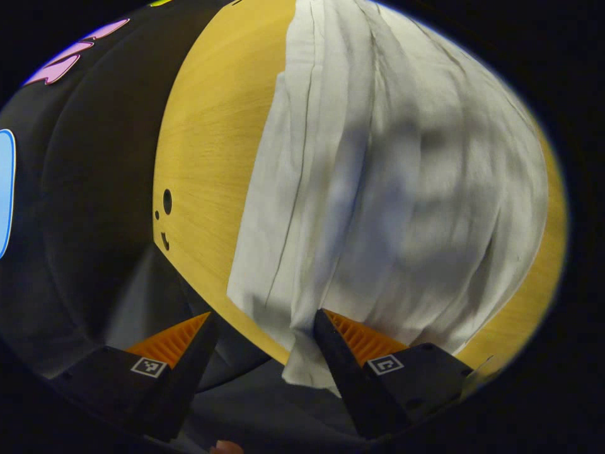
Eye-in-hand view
**Question:** Which object lies further away from the lens, the yellow wooden table at (201, 157) or pixel (191, 354)?
1: pixel (191, 354) 2: the yellow wooden table at (201, 157)
**Answer:** 2

**Question:** Which object lies further away from the lens, pixel (324, 165) or pixel (144, 335)?
1: pixel (324, 165) 2: pixel (144, 335)
**Answer:** 2

**Question:** Which object lies further away from the lens, pixel (124, 141) or pixel (405, 146)?
1: pixel (405, 146) 2: pixel (124, 141)
**Answer:** 2

**Question:** Say the depth of pixel (281, 79).
1: 14 cm 2: 58 cm 3: 28 cm
**Answer:** 1

**Question:** please estimate depth for pixel (269, 99)
1: 15 cm 2: 24 cm
**Answer:** 1

**Question:** What's the as-the-crow-flies distance from the yellow wooden table at (201, 157) to pixel (124, 141)?
1: 18 cm 2: 28 cm
**Answer:** 2

